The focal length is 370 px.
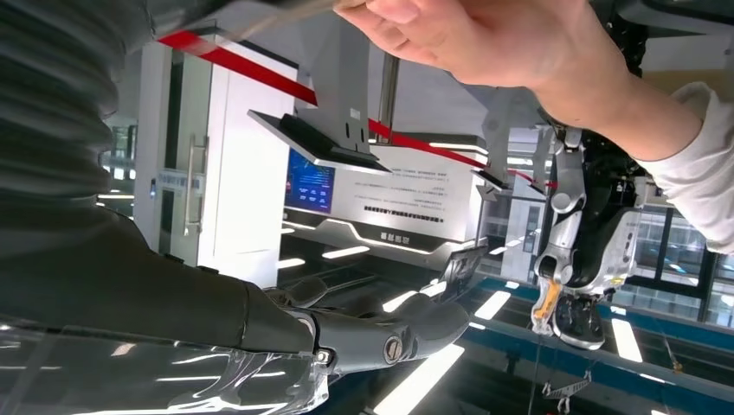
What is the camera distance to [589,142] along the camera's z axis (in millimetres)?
1620

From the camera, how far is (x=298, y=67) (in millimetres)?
3993
